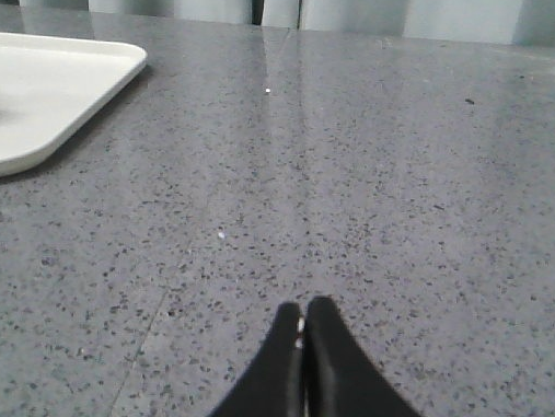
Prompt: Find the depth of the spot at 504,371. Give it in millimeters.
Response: approx. 192 mm

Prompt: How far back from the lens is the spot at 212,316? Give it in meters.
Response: approx. 0.212 m

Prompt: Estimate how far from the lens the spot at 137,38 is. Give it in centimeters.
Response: approx. 53.2 cm

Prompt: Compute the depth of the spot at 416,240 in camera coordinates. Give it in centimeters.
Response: approx. 25.9 cm

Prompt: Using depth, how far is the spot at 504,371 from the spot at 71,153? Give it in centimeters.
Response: approx. 25.6 cm

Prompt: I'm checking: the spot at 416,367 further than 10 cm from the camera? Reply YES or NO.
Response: YES

